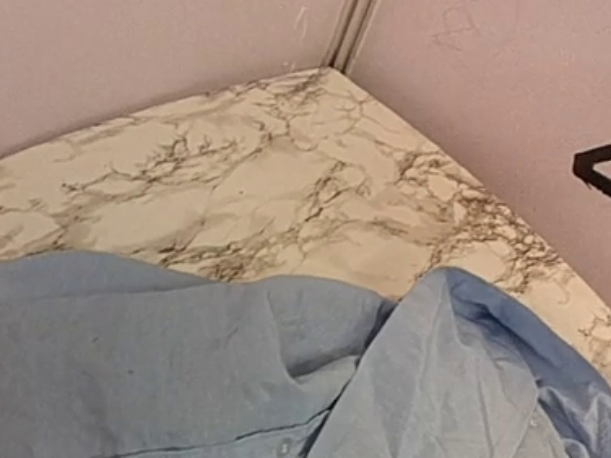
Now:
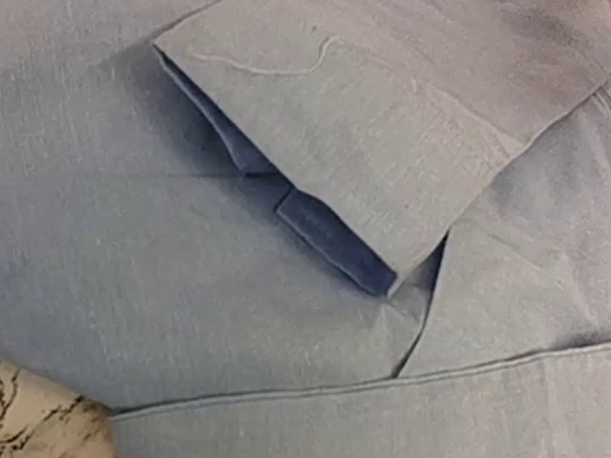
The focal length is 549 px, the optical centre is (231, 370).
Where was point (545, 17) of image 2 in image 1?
out of view
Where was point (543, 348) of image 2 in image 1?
out of view
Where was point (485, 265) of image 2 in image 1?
out of view
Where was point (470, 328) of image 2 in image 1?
out of view
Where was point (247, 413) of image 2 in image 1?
out of view
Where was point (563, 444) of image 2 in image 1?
out of view
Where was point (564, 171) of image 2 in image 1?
out of view
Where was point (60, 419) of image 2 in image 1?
out of view
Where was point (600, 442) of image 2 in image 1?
out of view
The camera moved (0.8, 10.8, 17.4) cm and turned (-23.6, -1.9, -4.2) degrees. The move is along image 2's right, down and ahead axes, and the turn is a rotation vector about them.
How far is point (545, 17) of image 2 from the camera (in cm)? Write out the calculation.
Same point in image 1: out of view, so can't triangulate
Depth by eye: about 18.7 cm
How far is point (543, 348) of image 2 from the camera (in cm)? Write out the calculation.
Same point in image 1: out of view, so can't triangulate
Depth by eye: about 17.6 cm
